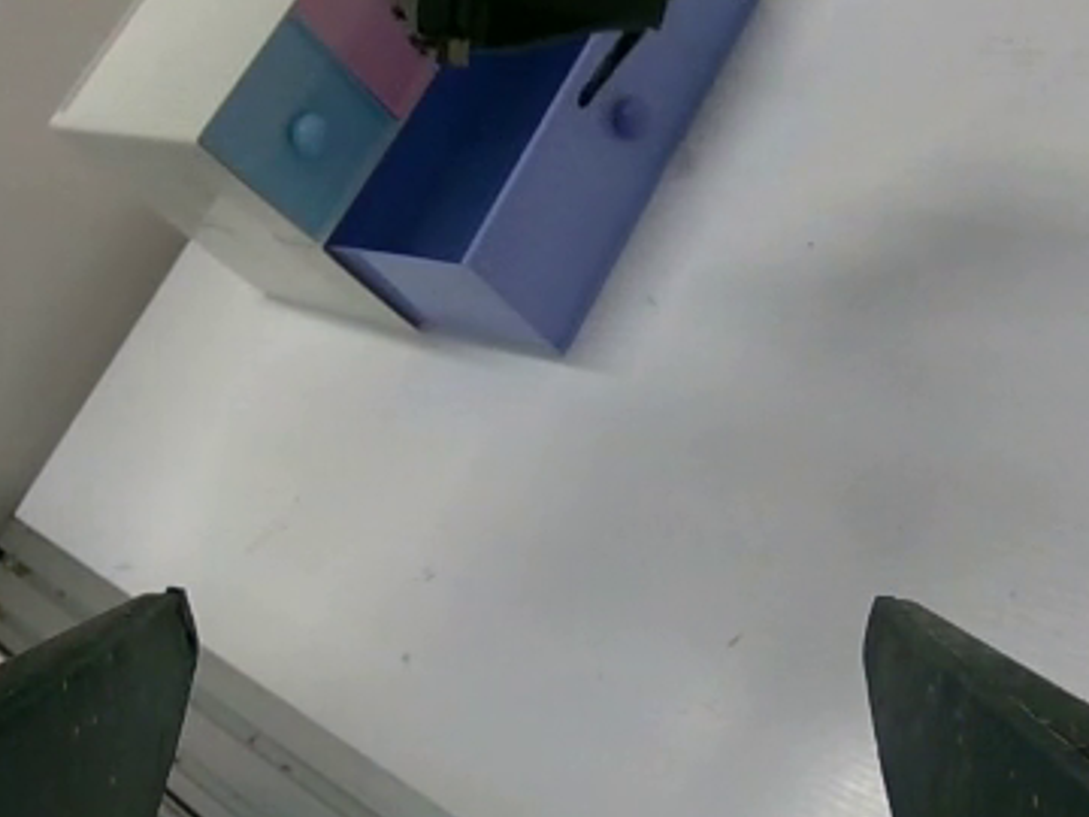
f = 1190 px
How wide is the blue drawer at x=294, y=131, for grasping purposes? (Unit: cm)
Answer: roughly 7.3 cm
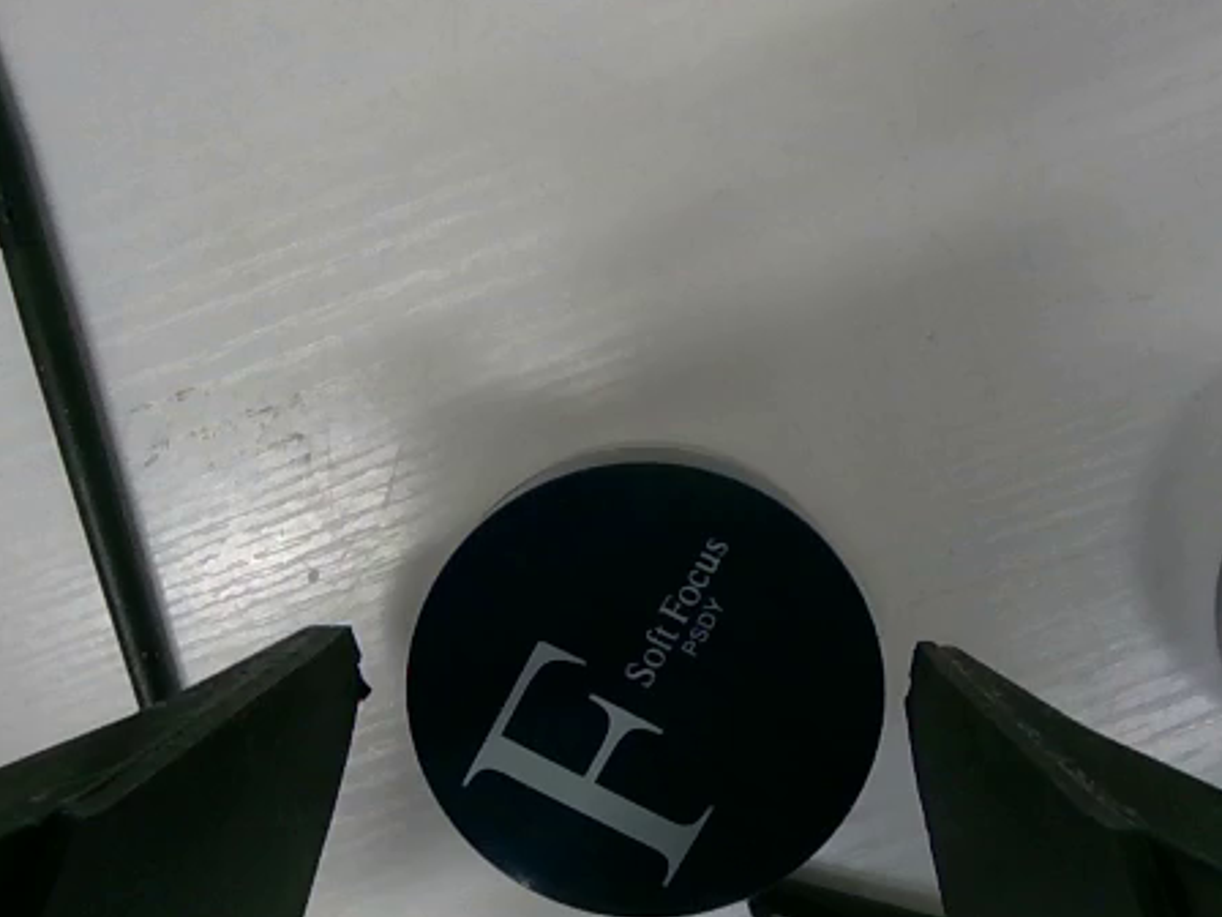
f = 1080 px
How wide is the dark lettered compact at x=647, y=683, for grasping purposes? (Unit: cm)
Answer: roughly 6.3 cm
